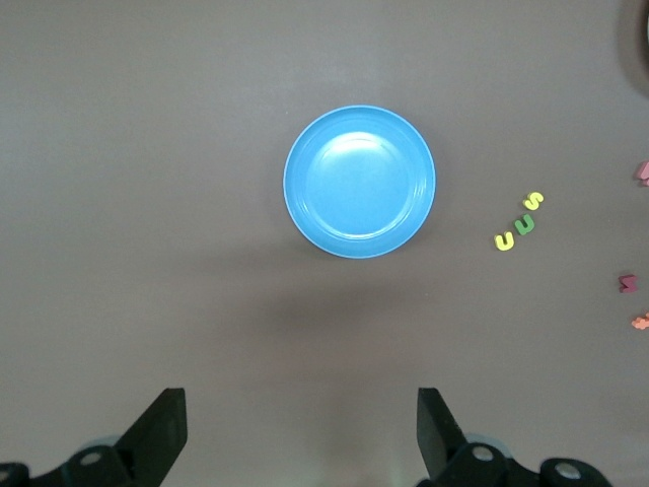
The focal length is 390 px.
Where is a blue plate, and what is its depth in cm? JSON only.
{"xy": [359, 172], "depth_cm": 52.5}
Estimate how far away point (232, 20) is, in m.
0.488
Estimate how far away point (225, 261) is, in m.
0.554
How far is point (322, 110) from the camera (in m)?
0.513
